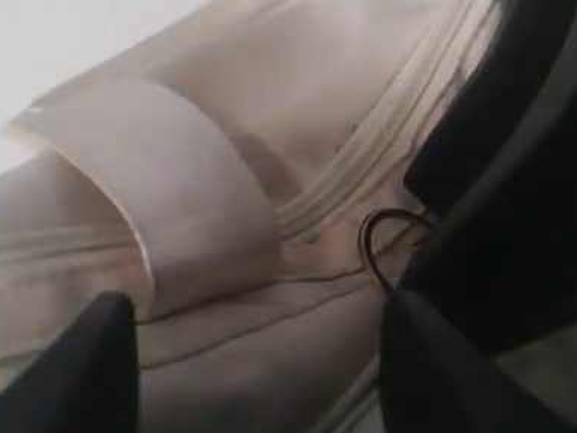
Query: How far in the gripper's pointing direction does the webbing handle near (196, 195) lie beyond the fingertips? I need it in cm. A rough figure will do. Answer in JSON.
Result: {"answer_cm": 4}
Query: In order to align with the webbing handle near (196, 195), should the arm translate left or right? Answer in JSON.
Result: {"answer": "left"}
